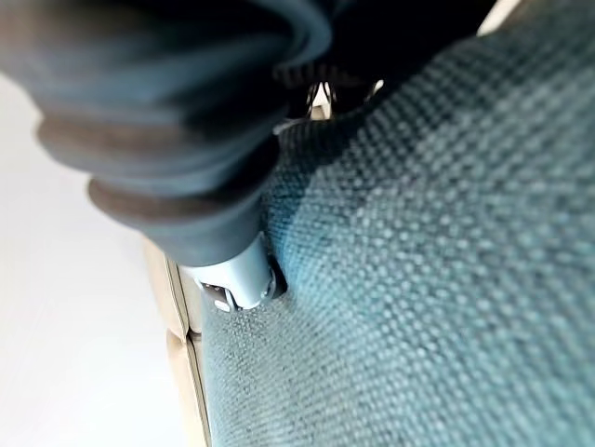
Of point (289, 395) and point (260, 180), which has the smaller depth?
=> Depth-wise, of point (289, 395) and point (260, 180), the nearer is point (260, 180).
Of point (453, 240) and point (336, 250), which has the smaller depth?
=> Depth-wise, of point (453, 240) and point (336, 250), the nearer is point (453, 240).
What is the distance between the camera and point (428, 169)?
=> The distance from the camera to point (428, 169) is 63 mm.
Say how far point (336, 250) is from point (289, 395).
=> Measured point to point, point (336, 250) and point (289, 395) are 55 mm apart.
